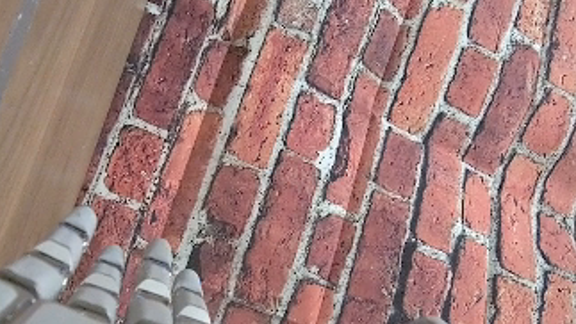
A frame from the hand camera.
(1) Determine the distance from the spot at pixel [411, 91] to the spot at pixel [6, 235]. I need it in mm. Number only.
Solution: 542
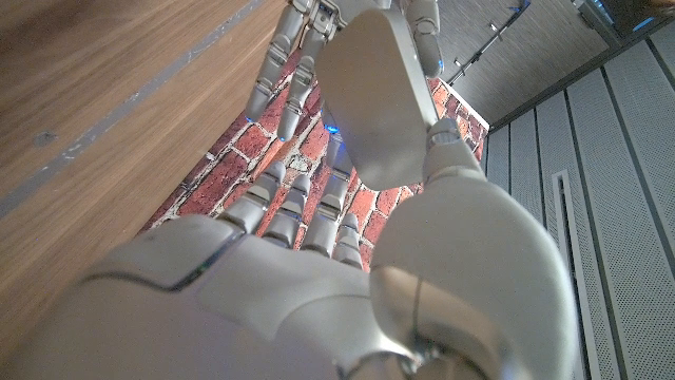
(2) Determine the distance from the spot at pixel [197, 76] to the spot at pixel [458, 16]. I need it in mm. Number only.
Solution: 1717
